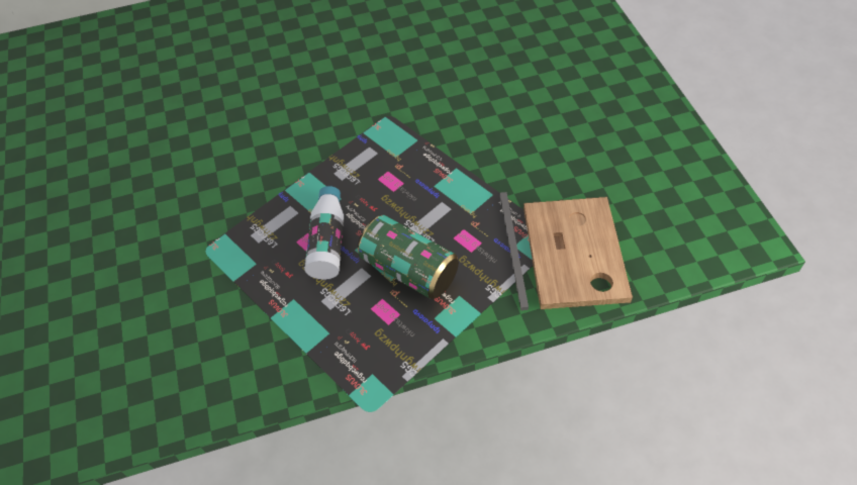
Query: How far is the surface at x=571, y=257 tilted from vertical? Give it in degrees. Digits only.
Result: 90
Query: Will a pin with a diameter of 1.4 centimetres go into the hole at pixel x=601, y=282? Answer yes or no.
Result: yes
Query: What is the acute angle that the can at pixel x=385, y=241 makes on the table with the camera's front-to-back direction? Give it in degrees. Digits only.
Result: 51
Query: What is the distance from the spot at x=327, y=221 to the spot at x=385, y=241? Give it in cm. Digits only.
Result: 9.7
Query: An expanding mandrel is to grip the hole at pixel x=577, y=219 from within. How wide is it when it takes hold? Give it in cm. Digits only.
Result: 2.4
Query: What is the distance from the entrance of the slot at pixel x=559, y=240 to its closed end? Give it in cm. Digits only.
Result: 0.9
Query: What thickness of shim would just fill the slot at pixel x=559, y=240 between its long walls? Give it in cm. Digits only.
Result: 1.2
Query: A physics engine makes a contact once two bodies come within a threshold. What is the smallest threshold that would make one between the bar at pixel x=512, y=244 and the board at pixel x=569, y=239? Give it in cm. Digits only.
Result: 1.6
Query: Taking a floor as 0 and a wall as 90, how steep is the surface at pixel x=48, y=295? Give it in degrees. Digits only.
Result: 0
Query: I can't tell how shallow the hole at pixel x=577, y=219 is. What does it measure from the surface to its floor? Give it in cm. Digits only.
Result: 0.3
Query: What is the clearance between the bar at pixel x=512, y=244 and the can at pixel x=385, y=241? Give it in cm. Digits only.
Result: 7.6
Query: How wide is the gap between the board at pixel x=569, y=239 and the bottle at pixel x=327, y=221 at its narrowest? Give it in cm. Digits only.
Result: 25.4
